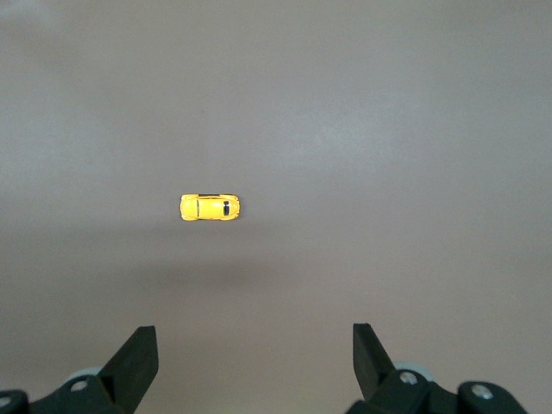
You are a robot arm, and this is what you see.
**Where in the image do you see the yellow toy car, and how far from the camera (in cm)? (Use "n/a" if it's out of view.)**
x=210, y=208, 57.6 cm

